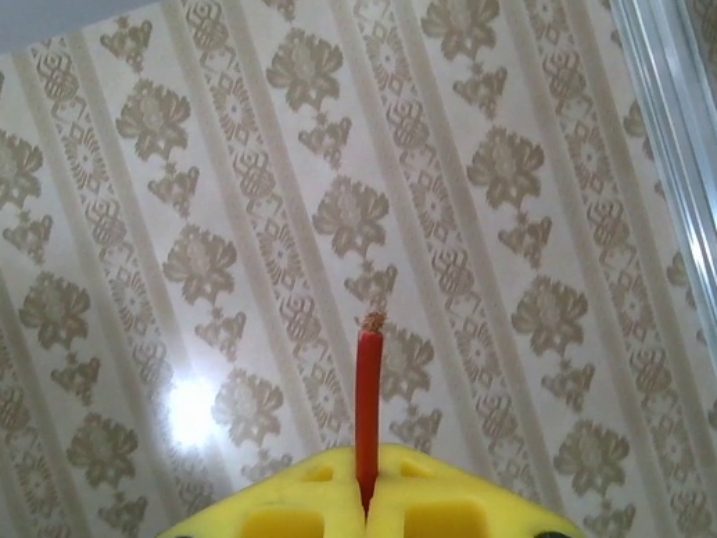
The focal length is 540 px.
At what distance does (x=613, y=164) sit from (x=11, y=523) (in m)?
0.64

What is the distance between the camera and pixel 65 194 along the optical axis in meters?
0.48

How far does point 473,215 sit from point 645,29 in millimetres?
205

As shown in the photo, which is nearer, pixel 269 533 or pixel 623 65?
pixel 269 533

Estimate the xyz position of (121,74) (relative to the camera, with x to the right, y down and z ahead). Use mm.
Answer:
(-209, -172, 474)

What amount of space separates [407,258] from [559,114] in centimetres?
18.2

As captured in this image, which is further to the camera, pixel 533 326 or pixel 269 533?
pixel 533 326

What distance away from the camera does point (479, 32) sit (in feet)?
1.52

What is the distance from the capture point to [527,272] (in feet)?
1.56

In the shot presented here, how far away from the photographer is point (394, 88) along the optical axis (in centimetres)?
46.9

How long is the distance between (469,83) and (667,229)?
21.5cm

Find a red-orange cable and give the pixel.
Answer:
[366, 393]

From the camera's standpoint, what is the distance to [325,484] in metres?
0.08

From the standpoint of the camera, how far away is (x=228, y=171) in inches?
18.77

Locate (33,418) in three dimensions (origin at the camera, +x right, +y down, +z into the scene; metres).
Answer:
(-0.299, 0.137, 0.493)

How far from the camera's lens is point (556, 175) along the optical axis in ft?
1.54

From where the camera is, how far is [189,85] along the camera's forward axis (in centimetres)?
47.3

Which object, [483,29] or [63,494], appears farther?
[63,494]
